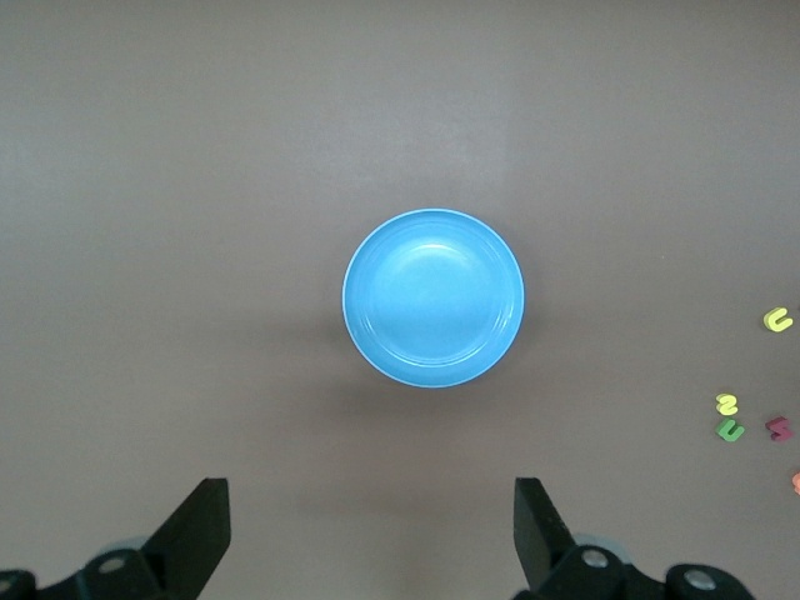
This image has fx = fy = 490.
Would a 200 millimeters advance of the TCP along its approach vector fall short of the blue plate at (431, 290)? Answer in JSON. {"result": true}
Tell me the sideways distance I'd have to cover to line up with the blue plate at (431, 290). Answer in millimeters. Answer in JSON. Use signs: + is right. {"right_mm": 41}
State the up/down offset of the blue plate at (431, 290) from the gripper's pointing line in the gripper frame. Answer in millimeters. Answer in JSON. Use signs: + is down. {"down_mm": -45}
